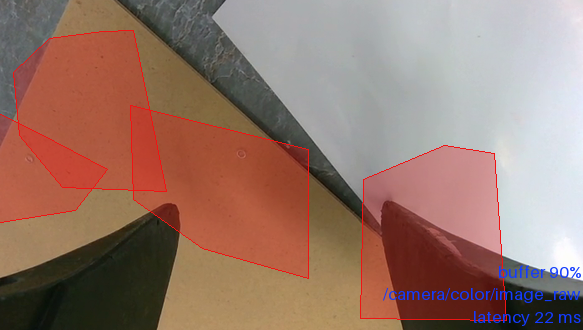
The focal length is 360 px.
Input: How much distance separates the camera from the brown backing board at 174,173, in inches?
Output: 6.5 inches
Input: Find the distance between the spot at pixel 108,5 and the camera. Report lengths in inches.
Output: 5.3 inches
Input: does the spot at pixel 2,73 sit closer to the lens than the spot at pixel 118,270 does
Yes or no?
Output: no
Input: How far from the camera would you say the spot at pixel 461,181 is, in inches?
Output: 5.8 inches
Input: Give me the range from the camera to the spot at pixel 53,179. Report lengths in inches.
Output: 7.0 inches
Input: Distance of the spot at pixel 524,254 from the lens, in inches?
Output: 6.2 inches
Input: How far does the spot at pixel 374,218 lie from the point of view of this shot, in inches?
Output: 6.3 inches
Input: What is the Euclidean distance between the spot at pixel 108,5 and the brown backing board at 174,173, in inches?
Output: 2.9 inches
